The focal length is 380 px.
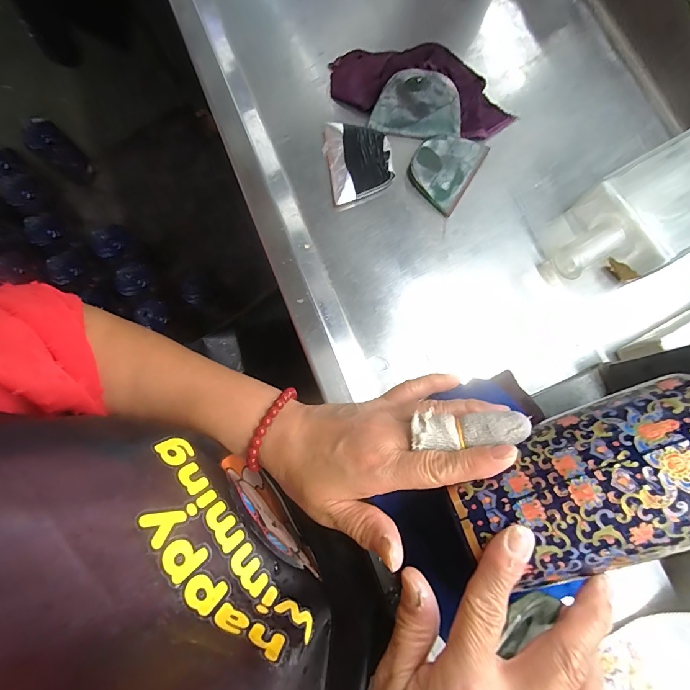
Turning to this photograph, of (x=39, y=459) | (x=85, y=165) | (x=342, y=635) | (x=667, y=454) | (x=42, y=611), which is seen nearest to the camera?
(x=42, y=611)

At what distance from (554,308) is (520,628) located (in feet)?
0.84

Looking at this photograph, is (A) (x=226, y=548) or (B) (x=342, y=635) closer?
(A) (x=226, y=548)

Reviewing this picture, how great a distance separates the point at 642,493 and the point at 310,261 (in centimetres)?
27.9

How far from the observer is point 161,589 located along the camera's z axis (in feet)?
0.56

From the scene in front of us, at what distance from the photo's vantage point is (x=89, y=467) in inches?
7.03

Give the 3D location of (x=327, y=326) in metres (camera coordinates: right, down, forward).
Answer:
(-0.015, -0.016, 0.331)

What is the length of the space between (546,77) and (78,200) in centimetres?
111.2

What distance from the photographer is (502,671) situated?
0.18 meters

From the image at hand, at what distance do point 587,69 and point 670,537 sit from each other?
0.46m

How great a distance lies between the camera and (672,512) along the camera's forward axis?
183 mm

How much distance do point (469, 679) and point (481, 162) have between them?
39.2 cm

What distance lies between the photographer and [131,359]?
0.28 meters

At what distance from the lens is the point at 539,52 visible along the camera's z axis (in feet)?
1.34

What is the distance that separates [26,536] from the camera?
5.72 inches

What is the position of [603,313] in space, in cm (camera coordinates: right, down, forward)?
(23.7, -2.9, 35.1)

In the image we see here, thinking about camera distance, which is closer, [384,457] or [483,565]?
[483,565]

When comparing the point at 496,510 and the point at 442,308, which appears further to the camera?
the point at 442,308

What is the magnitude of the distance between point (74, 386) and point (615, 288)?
0.45 m

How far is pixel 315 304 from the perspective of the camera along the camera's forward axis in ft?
1.10

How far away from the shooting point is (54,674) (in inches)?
4.89

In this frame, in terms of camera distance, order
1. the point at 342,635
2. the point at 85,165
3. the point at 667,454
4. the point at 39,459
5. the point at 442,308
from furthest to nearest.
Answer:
the point at 85,165, the point at 442,308, the point at 342,635, the point at 667,454, the point at 39,459

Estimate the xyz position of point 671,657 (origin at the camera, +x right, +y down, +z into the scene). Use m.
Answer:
(0.240, 0.230, 0.282)
